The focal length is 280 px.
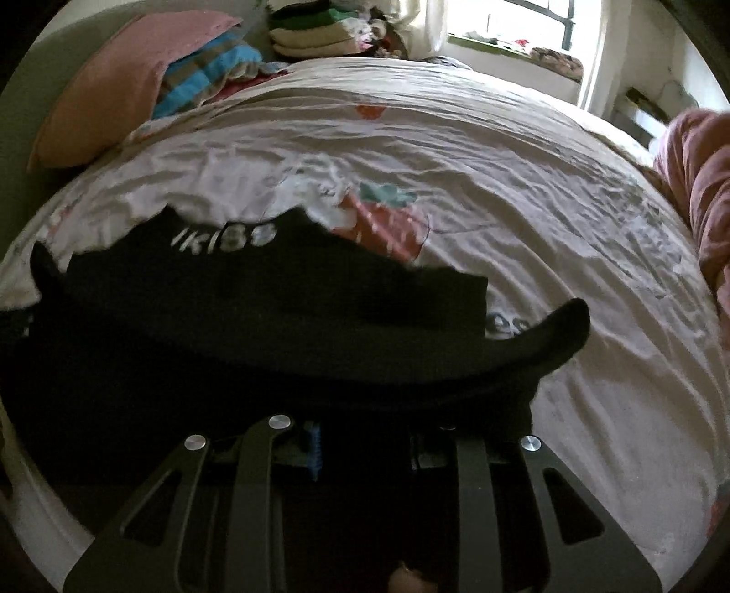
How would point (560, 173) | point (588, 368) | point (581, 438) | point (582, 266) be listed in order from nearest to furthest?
1. point (581, 438)
2. point (588, 368)
3. point (582, 266)
4. point (560, 173)

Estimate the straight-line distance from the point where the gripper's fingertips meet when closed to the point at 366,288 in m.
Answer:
0.053

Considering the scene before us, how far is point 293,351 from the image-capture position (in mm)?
127

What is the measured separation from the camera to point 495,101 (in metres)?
0.541

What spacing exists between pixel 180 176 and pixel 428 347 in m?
0.343

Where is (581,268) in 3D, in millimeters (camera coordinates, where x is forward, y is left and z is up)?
(173, -175, 25)

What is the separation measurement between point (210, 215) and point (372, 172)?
160mm

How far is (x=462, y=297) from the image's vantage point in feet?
0.487

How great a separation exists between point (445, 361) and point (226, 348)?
0.104m

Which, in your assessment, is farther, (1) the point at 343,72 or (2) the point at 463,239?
(1) the point at 343,72

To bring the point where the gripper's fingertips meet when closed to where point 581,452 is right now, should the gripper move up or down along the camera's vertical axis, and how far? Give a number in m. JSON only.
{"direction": "down", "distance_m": 0.049}

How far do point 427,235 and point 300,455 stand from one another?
170 mm

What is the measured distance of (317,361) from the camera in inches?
4.81

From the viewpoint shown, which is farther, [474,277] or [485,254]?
[485,254]

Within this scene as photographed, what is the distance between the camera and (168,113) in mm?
377

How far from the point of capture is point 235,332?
0.441ft

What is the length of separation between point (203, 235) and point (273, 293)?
0.094 m

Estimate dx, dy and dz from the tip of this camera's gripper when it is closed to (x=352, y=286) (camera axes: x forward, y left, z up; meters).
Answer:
(0.033, 0.007, 0.044)

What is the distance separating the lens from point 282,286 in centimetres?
16.4

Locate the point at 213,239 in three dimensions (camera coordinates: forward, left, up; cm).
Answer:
(18.7, 11.3, 4.6)

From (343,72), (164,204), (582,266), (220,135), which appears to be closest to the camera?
(582,266)

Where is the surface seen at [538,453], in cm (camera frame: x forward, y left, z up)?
(6.3, -5.3, -4.6)

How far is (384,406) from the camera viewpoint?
0.340 ft

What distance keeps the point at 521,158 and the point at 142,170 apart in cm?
54.5

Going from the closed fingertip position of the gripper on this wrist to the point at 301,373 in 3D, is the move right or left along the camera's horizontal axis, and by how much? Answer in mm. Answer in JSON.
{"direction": "left", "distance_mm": 28}

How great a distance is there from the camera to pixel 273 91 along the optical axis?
38.3 cm

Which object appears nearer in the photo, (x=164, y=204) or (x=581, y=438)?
(x=581, y=438)
